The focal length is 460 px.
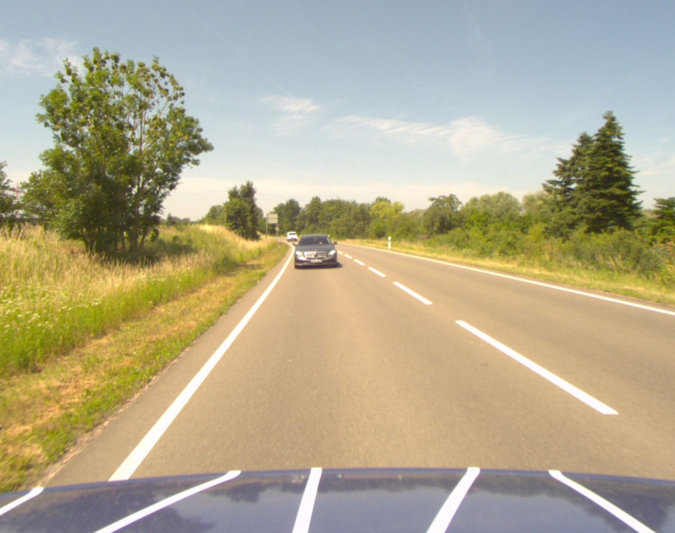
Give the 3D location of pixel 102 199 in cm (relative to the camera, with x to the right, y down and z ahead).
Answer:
(-829, -235, 1579)

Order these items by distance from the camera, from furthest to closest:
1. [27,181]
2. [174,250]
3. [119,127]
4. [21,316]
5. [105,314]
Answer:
[27,181], [174,250], [119,127], [105,314], [21,316]

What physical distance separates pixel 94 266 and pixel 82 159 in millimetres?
3957

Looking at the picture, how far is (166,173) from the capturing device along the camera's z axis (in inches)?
712

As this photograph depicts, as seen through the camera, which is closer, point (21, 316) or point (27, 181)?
point (21, 316)

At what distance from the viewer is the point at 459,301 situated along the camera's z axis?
35.0ft

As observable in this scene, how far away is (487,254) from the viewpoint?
25.6m

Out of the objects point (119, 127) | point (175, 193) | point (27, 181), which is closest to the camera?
point (119, 127)

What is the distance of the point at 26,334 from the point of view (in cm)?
598

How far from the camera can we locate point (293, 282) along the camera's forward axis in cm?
1549

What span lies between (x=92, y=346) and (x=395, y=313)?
550 cm

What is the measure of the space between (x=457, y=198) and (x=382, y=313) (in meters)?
61.1

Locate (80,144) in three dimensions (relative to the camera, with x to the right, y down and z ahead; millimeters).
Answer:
(-8129, -3851, 14050)

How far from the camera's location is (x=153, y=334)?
816 cm

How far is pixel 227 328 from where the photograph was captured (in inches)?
327

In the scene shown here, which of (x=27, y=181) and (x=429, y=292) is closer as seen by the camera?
(x=429, y=292)

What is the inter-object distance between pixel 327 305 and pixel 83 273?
270 inches

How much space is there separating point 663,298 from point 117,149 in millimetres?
16876

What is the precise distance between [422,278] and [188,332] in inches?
367

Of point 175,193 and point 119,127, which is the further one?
point 175,193

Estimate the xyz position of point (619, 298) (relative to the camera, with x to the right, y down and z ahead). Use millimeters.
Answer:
(6254, 684, 10765)

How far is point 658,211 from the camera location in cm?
3892

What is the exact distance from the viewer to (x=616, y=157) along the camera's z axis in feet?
129
